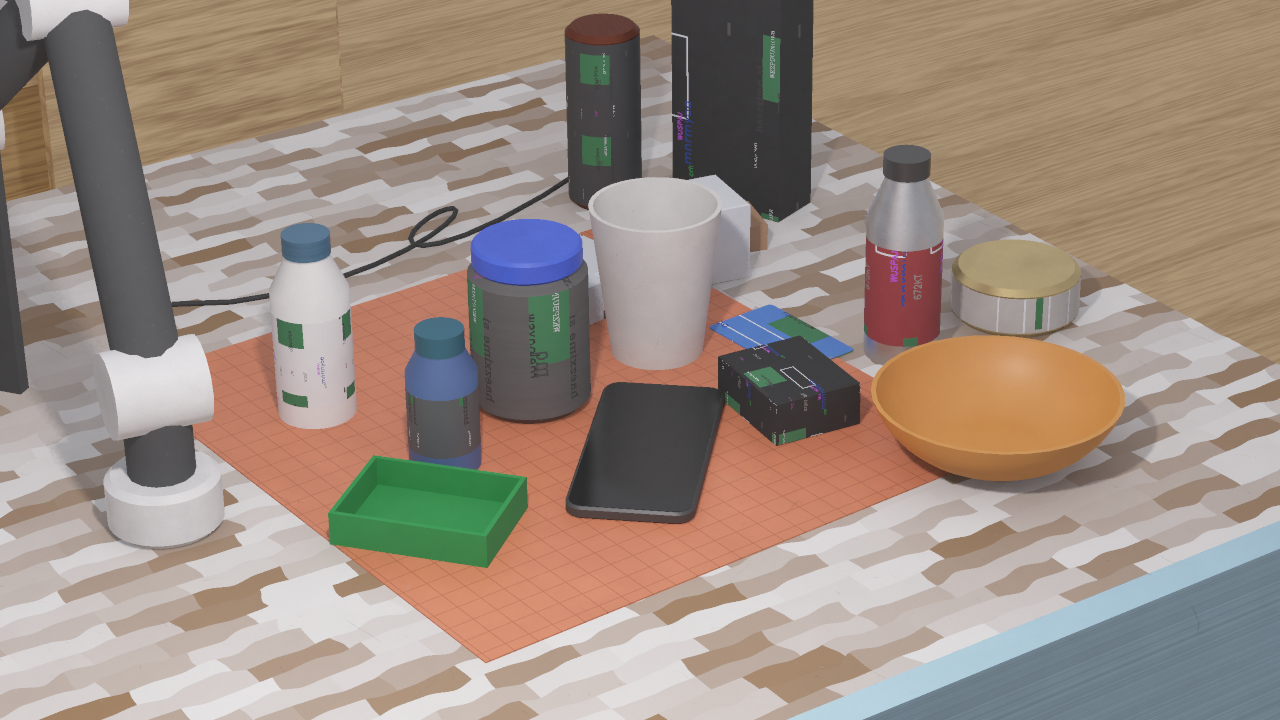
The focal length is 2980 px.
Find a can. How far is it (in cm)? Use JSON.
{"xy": [602, 103], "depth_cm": 209.1}
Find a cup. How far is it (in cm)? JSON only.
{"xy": [655, 267], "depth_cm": 187.0}
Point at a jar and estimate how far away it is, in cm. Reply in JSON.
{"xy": [529, 320], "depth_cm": 181.3}
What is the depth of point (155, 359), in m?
1.692
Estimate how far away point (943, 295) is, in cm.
200.8
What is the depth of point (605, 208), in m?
1.917
